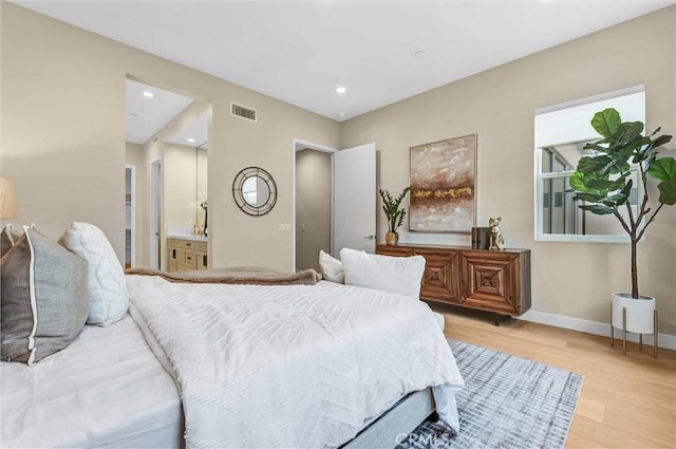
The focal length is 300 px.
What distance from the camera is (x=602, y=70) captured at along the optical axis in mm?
2832

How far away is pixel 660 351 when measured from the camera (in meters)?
2.49

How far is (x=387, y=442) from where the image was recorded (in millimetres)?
1242

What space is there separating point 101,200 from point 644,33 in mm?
5172

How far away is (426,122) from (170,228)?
4.69 meters

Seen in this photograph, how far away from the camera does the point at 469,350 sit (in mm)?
2525

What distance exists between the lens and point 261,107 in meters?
4.10

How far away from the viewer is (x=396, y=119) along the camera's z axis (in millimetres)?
4418

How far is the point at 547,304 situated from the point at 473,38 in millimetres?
2816

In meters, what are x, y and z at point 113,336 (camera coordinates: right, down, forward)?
(-0.83, 0.42, 1.11)

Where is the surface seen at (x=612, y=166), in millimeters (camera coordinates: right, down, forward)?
(2274, -482, 2479)

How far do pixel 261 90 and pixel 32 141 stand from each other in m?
2.41

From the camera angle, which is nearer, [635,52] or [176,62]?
[635,52]

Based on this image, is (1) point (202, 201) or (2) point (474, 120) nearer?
(2) point (474, 120)

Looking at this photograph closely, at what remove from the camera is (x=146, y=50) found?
3098 mm

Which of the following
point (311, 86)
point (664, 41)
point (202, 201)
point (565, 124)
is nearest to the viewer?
point (664, 41)

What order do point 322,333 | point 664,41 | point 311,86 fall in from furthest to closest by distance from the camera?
point 311,86, point 664,41, point 322,333

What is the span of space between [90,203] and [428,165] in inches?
150

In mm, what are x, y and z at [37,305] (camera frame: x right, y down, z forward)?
(-934, 253, 929)

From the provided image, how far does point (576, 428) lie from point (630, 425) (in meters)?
0.31

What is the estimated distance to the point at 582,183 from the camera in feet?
8.55

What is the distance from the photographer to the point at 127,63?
301 centimetres
